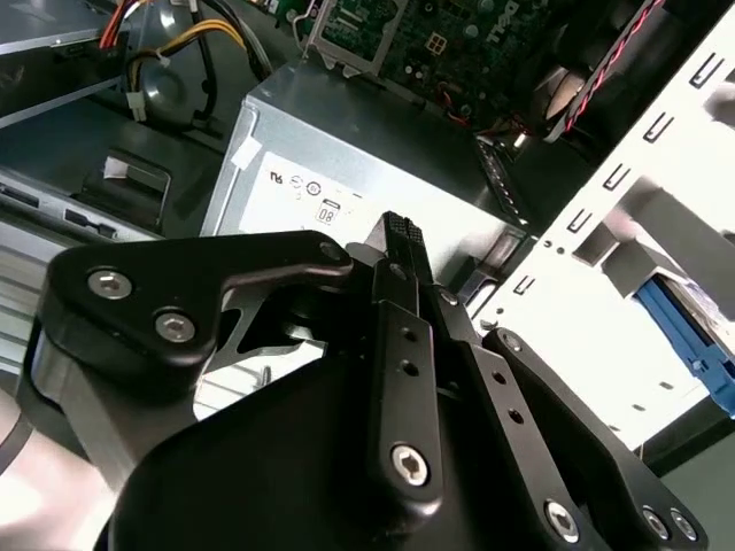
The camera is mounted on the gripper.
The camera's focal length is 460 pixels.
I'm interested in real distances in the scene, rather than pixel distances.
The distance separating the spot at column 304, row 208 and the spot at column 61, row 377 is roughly 0.146 meters.
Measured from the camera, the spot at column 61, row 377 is 0.075 meters away.
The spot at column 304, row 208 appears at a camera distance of 0.211 meters.
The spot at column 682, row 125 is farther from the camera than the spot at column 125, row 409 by 0.099 meters.
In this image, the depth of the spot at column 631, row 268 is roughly 0.374 meters.
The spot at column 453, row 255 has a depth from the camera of 0.220 meters.
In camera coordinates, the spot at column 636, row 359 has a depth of 0.464 meters.
